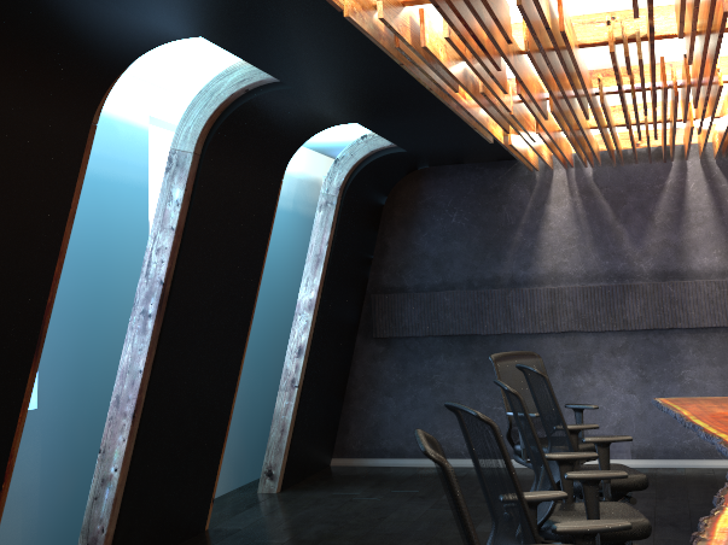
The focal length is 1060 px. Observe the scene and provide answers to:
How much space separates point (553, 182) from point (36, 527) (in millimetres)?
6247

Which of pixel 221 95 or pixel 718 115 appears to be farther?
pixel 718 115

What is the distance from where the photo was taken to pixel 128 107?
8.51 meters

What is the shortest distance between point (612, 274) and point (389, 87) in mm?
4835

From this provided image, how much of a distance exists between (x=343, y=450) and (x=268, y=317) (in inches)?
62.4

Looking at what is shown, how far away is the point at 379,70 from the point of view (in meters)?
6.40

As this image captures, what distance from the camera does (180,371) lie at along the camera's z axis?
24.3 feet

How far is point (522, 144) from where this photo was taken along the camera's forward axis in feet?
32.0

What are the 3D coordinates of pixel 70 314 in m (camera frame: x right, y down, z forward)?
(-2.08, 0.29, 7.61)

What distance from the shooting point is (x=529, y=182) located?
11226mm

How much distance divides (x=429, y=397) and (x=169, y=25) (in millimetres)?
7002

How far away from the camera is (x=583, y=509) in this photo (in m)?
5.78

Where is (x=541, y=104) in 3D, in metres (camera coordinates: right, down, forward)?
(1.24, -1.16, 7.38)

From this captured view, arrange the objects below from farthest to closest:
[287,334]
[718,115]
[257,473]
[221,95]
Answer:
[287,334] → [257,473] → [718,115] → [221,95]

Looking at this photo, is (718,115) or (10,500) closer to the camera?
(10,500)

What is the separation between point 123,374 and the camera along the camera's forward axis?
695 centimetres

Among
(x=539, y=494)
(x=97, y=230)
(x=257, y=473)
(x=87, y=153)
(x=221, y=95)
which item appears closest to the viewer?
(x=539, y=494)

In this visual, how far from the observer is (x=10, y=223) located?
5.07m

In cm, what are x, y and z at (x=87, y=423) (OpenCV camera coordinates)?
(-198, 106, 783)

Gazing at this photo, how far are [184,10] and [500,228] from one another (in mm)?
6866

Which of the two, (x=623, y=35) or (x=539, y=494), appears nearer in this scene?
(x=539, y=494)

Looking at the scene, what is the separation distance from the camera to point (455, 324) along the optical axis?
449 inches

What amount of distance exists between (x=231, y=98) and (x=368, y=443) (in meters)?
5.67
